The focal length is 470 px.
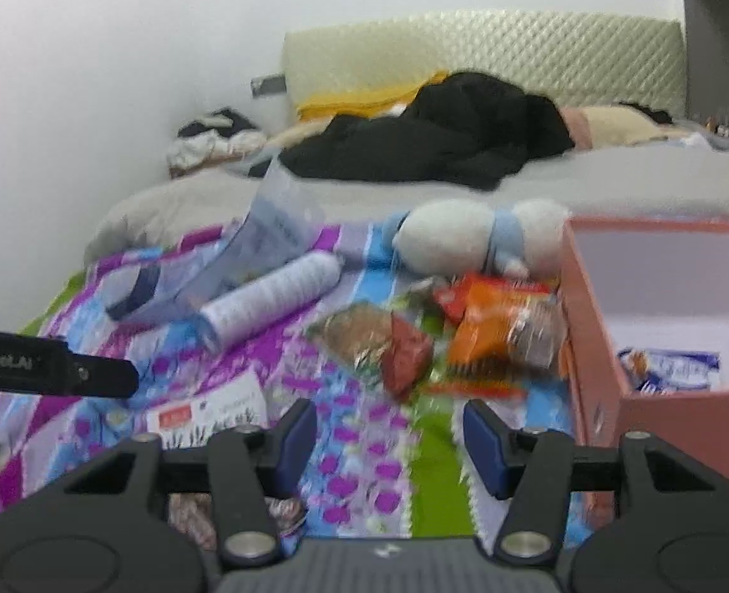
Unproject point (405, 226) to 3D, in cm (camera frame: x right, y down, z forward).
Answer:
(5.2, -9.1, 60.4)

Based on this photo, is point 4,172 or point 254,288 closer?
point 254,288

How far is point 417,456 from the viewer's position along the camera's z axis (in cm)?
34.6

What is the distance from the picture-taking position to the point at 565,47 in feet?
5.473

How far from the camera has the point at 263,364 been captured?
1.573 ft

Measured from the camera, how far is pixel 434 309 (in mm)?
541

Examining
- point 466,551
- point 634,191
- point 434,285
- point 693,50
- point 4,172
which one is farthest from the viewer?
point 693,50

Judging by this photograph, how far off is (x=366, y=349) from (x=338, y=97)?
1.642 m

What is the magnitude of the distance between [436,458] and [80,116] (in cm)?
161.4

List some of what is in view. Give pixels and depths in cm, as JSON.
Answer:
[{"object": "box", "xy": [717, 411], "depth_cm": 18.8}, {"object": "blue-white packet", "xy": [671, 368], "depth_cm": 35.8}]

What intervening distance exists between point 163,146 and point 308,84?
69.6 centimetres

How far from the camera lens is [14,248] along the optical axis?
1.089 meters

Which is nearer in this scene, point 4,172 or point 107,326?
point 107,326

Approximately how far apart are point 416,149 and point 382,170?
7.7 centimetres

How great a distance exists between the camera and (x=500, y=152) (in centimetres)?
95.1

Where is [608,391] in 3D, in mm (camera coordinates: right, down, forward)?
(137, 54, 236)

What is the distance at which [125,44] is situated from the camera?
1.501 m

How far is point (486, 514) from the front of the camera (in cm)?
29.0
